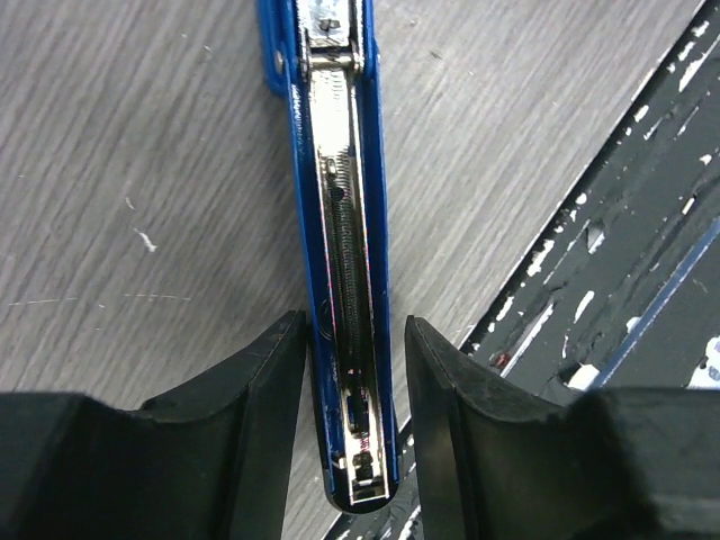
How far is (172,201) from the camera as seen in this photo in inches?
5.29

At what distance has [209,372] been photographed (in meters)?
0.092

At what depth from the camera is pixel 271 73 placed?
125 millimetres

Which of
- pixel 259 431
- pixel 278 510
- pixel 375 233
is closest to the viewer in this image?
pixel 259 431

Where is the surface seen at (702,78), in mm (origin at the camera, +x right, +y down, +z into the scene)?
(125, -71, 159)

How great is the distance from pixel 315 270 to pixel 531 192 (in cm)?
8.5

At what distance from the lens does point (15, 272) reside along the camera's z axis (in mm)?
131

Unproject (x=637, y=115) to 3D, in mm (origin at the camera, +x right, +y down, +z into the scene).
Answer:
(101, -57, 158)

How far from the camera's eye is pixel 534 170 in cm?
15.6

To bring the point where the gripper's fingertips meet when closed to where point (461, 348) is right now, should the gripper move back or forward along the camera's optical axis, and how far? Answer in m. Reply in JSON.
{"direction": "forward", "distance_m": 0.021}

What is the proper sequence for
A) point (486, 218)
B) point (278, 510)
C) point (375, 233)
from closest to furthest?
point (278, 510), point (375, 233), point (486, 218)

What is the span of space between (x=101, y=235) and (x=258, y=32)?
0.077 m

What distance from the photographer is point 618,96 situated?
155mm

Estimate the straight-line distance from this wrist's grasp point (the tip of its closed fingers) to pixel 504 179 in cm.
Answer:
7.3

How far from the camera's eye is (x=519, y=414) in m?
0.066

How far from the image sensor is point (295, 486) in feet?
0.565

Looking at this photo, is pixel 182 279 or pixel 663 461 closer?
pixel 663 461

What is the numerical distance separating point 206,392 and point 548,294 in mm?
138

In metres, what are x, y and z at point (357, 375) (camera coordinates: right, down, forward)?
(-0.001, 0.032, 0.135)

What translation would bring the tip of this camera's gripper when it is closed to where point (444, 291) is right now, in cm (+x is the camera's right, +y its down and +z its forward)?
(3.3, -1.0, 1.3)

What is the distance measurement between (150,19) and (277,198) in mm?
60

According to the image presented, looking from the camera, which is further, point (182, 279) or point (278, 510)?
point (182, 279)

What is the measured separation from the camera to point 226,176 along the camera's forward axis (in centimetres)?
13.5

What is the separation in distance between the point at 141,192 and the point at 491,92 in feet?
0.380

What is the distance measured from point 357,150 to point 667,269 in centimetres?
14.4

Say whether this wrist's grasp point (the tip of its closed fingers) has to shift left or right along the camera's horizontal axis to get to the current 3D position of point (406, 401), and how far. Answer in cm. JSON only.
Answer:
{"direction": "right", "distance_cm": 2.0}

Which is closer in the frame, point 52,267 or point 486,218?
point 52,267
